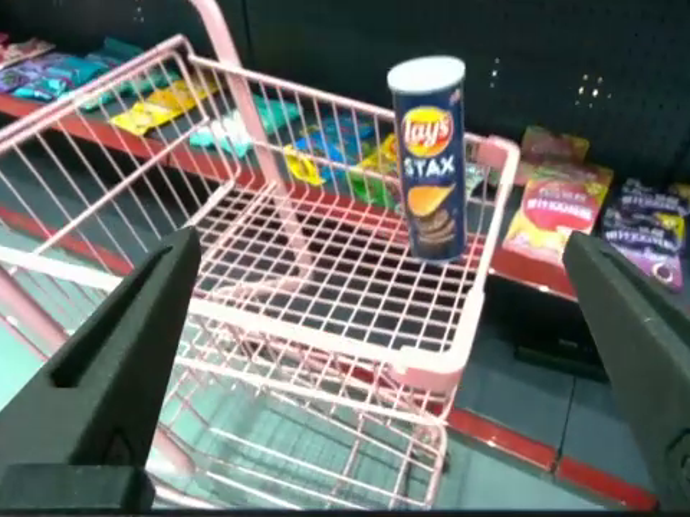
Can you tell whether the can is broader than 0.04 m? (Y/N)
Y
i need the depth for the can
0.45 m
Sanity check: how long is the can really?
0.21 m
